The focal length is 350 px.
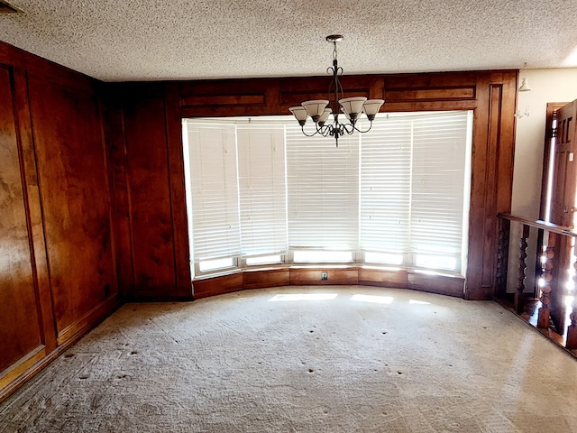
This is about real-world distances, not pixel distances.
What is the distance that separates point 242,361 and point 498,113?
365cm

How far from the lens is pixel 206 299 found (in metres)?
4.30

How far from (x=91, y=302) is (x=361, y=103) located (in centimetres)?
329

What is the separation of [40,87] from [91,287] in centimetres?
196

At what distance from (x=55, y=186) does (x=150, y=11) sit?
73.0 inches

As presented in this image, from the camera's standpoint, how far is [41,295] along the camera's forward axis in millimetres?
2902

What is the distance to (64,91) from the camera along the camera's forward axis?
3293mm

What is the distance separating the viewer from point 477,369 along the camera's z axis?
105 inches

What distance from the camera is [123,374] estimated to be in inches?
107

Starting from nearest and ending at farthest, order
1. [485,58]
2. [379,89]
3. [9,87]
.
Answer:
[9,87] < [485,58] < [379,89]

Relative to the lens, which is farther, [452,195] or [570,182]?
[452,195]

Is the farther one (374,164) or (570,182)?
(374,164)

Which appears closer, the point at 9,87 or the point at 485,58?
the point at 9,87

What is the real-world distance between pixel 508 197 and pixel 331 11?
9.66ft

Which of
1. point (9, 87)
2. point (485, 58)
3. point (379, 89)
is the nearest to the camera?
point (9, 87)

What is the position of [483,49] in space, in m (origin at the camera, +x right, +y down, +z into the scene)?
(1.69, -1.45, 3.01)

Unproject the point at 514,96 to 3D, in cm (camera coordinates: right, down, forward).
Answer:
(243, -130, 375)

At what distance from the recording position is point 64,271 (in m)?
3.22

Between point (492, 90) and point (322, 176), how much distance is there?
2.11m

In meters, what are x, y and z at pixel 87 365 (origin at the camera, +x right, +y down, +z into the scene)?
(-1.66, 1.23, 2.88)

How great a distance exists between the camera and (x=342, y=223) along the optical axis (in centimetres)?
462

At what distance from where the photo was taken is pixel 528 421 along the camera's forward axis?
211 cm

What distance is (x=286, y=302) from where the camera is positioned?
4102 mm
